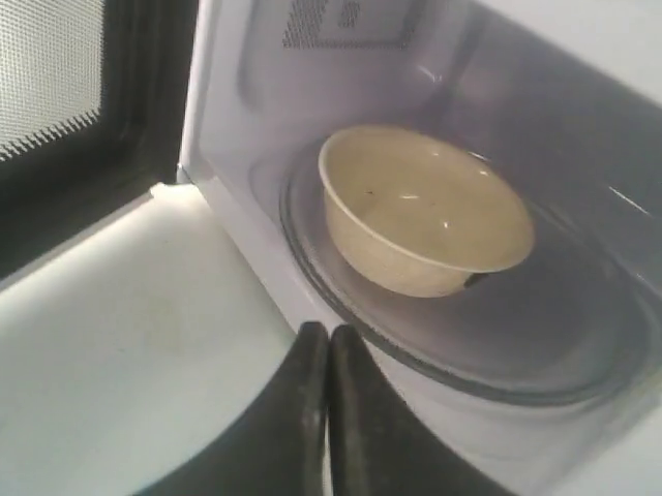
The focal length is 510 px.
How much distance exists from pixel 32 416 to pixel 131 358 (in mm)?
52

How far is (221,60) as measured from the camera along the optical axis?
302 mm

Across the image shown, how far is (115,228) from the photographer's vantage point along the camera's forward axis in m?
0.344

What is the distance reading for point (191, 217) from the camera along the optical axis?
1.253ft

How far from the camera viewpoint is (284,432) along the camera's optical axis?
73 mm

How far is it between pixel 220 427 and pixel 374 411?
0.212 metres

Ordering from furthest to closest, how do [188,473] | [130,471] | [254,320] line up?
[254,320] > [130,471] > [188,473]

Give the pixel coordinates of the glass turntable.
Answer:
(580,350)

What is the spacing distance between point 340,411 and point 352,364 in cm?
1.4

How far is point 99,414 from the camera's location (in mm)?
248

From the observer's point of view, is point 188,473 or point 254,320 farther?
point 254,320

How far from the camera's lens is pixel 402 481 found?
6.2 cm

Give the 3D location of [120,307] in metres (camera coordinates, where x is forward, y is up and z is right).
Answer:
(0.296, -0.046, -0.121)

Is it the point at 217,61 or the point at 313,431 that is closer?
the point at 313,431

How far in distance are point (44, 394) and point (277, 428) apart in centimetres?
22.0

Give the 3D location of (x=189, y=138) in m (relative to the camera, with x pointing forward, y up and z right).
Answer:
(0.327, 0.057, -0.090)

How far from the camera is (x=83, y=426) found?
0.242m

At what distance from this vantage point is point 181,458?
249mm
